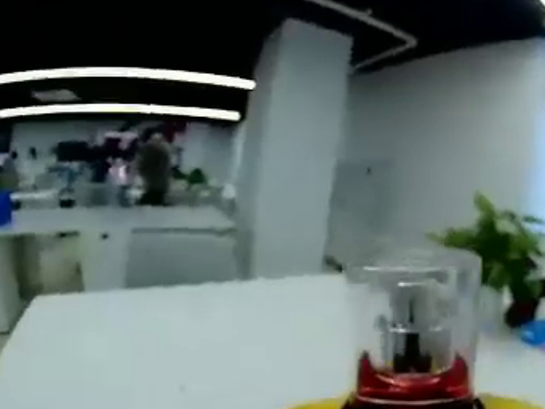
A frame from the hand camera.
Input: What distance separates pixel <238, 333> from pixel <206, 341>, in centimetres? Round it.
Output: 9 centimetres
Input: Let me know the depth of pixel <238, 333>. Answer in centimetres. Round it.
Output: 79 centimetres
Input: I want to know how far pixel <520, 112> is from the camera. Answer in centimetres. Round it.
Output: 190 centimetres
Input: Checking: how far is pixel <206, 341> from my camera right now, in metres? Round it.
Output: 0.74 metres
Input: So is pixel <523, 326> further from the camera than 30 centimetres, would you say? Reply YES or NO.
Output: YES
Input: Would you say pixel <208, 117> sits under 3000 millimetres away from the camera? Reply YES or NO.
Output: NO
